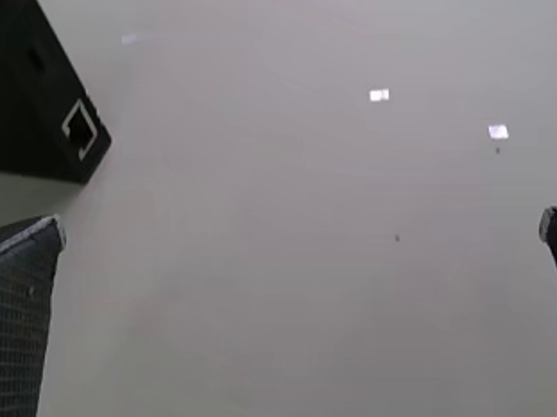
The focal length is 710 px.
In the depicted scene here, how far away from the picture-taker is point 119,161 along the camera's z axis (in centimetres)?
21.2

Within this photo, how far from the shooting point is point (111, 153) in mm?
215

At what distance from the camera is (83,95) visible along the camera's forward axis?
0.198 meters

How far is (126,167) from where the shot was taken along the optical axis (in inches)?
8.27

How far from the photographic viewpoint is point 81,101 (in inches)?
7.78

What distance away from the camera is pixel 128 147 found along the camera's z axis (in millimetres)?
215

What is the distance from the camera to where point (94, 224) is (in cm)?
19.7
